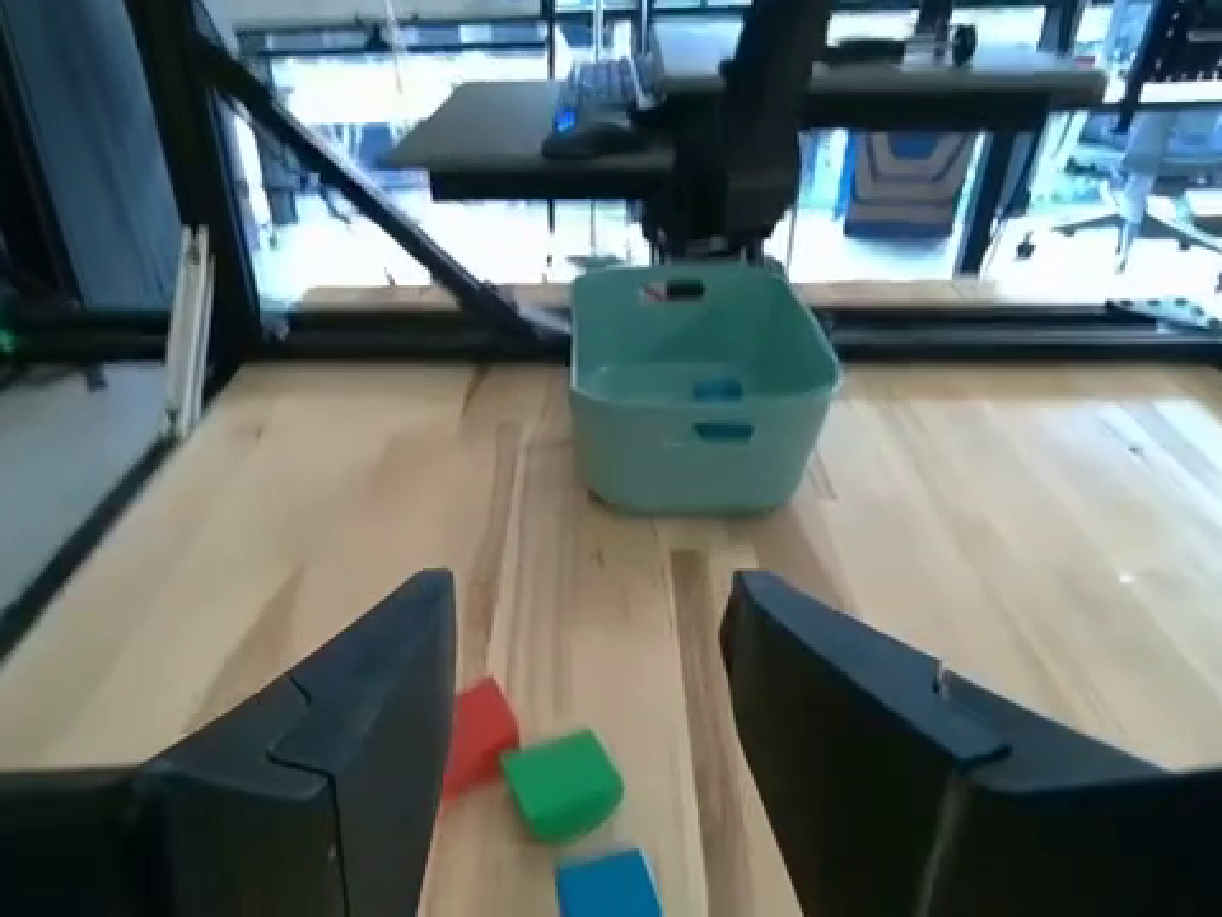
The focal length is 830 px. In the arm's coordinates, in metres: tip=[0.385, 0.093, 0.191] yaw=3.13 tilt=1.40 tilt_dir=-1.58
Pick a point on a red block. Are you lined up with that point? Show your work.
Red block: at (477, 727)
Where the gripper would land if lowered straight down: below the image
Error right in the image: about -0.034 m
Error up in the image: about 0.141 m
Image right, in the arm's axes = (cos(yaw), sin(yaw)) = (cos(3.13), sin(3.13)) = (-1.000, 0.012)
Image up, in the arm's axes = (-sin(yaw), cos(yaw)) = (-0.012, -1.000)
Move = error right * image right + error up * image up = -0.034 * (-1.000, 0.012) + 0.141 * (-0.012, -1.000) = (0.032, -0.141) m
Target = tip + move = (0.385, 0.093) + (0.032, -0.141) = (0.417, -0.048) m
Length of the move = sqrt(0.032^2 + (-0.141)^2) = 0.145 m
Lined up (within 0.02 m)? 0.145 >= 0.02, so no
